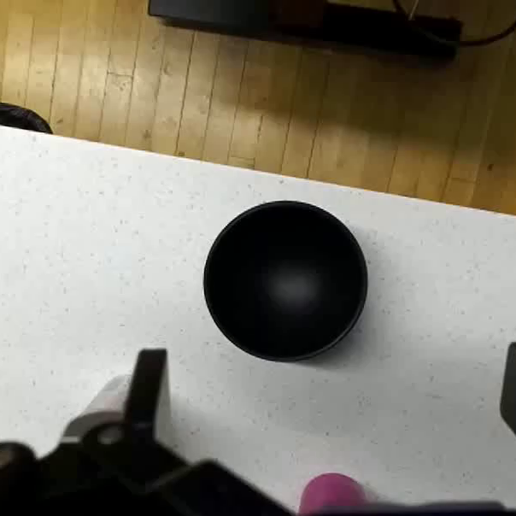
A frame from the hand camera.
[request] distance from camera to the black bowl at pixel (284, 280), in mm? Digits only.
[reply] 525
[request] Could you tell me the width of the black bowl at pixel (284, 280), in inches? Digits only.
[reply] 5
